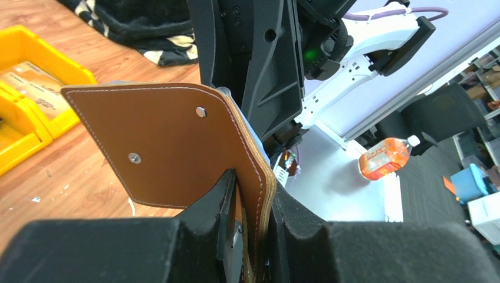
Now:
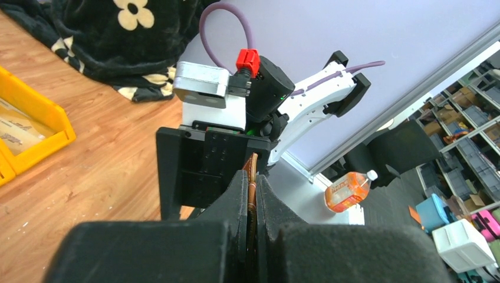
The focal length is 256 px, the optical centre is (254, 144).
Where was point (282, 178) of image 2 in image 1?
[314, 144]
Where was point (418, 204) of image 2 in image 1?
[453, 175]
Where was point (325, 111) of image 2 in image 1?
[371, 67]
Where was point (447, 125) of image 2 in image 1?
[493, 89]
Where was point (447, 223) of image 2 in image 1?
[485, 194]
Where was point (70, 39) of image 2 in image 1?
[92, 0]
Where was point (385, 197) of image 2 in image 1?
[417, 167]
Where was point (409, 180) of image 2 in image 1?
[444, 149]
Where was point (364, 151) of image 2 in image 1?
[397, 118]
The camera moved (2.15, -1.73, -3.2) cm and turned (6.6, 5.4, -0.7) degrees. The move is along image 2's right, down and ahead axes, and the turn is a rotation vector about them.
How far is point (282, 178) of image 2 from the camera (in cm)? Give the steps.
In image 1: (314, 144)
Lens distortion: small
With the camera's turn undone = (314, 144) rotated by (-6.6, -5.4, 0.7) degrees = (289, 174)
Shift in x = 289 - 282 = 7 px, too small to triangulate
Estimated depth: about 88.9 cm
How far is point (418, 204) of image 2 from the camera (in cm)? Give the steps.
In image 1: (453, 175)
Lens distortion: small
With the camera's turn undone = (453, 175) rotated by (-6.6, -5.4, 0.7) degrees = (420, 205)
Shift in x = 420 - 418 = 2 px, too small to triangulate
Estimated depth: about 376.3 cm
